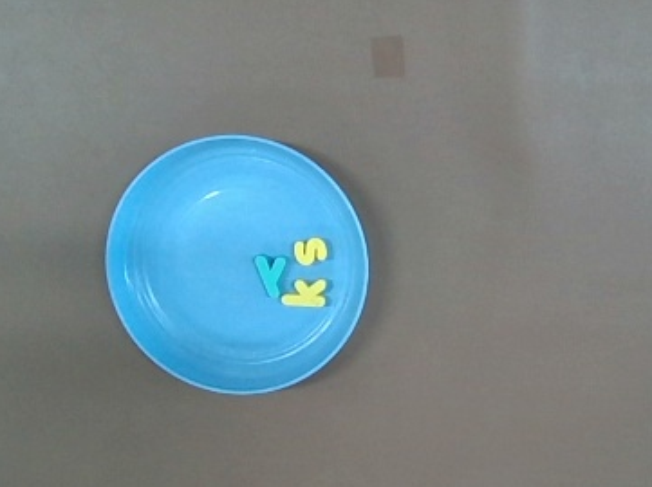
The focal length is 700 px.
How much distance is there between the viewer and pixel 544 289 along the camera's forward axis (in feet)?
1.75

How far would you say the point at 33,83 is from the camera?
563mm

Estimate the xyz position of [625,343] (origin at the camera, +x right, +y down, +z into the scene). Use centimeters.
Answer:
(23.7, 7.9, 53.0)

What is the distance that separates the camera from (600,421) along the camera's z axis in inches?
21.29

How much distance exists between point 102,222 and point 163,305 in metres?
0.08

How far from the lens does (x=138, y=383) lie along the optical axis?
0.59m

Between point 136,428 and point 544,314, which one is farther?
point 136,428

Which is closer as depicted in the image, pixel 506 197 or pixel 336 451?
pixel 506 197

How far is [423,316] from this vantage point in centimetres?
54.8

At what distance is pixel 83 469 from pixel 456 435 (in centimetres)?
31.1

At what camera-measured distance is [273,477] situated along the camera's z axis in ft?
1.91

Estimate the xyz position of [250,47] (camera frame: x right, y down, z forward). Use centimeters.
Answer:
(-5.6, -14.7, 53.9)

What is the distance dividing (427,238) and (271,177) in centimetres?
12.8

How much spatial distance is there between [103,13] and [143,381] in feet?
0.95

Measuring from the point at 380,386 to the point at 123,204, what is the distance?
24.1 cm

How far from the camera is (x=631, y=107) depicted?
0.51m

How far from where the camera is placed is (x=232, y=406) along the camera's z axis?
1.897ft

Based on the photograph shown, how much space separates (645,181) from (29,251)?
48.6cm

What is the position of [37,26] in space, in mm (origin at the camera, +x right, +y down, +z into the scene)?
(-217, -165, 557)

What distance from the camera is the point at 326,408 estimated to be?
568 millimetres
